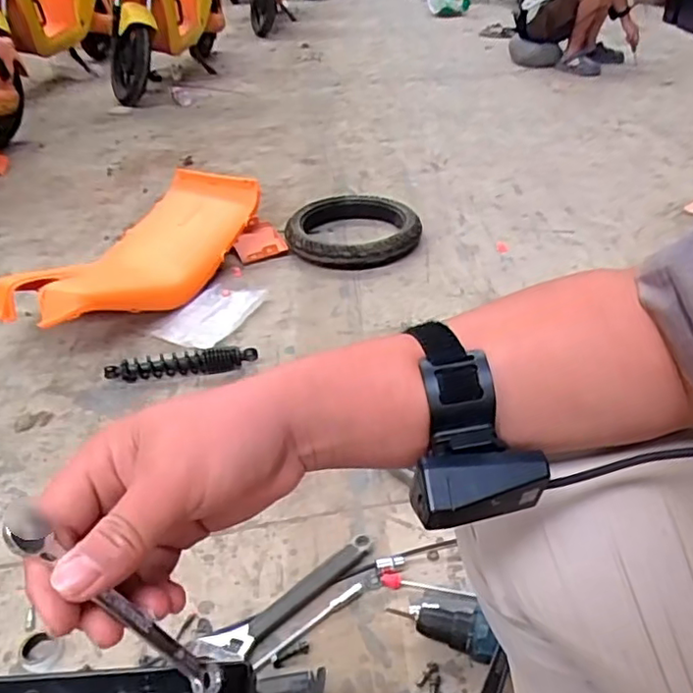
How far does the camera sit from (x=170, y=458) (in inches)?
10.16

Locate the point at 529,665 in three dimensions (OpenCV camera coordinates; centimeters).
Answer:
(13.2, 22.9, 41.7)

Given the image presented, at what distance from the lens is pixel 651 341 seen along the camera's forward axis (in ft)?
1.046

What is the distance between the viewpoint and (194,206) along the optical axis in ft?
5.004

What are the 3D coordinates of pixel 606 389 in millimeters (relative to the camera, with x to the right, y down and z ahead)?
(139, 23, 318)

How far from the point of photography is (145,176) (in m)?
2.092

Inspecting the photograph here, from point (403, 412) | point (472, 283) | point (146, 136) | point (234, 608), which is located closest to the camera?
point (403, 412)

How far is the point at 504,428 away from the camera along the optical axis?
32.1cm

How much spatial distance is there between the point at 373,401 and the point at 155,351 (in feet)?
3.401

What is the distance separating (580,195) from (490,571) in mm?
1719

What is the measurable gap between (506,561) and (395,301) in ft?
3.500

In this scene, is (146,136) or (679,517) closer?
(679,517)

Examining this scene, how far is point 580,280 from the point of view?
35.7cm

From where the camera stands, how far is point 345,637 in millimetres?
757

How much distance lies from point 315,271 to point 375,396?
1237 mm

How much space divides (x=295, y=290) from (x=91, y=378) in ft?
1.637

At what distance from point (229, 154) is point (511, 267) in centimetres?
123.9

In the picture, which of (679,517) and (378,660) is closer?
(679,517)

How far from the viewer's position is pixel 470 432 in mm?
317

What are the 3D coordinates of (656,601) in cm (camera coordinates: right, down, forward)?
(17.4, 14.3, 32.4)

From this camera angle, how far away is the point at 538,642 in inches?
15.47

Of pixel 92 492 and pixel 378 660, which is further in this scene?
pixel 378 660

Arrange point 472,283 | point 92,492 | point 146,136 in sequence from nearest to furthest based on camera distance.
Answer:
point 92,492 < point 472,283 < point 146,136
